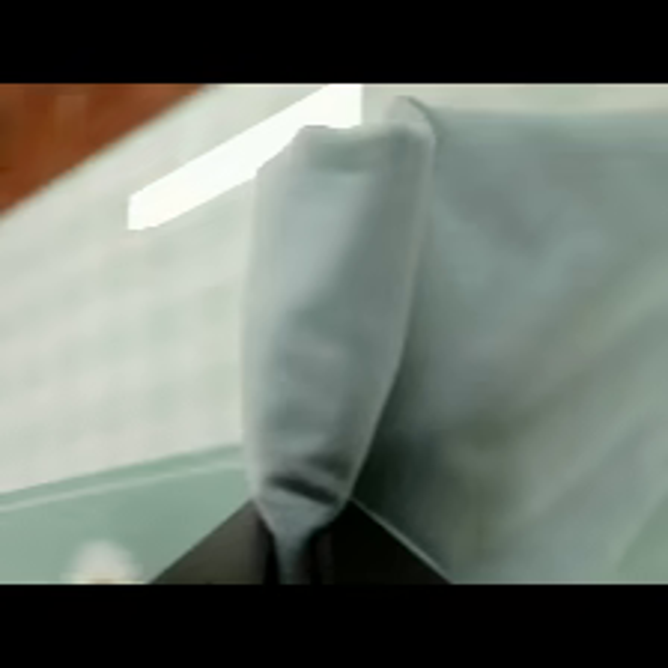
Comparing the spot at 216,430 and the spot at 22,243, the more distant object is the spot at 22,243.
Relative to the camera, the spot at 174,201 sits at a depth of 69cm.
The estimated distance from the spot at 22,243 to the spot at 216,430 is 41cm.
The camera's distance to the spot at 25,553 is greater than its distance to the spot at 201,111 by 13cm.
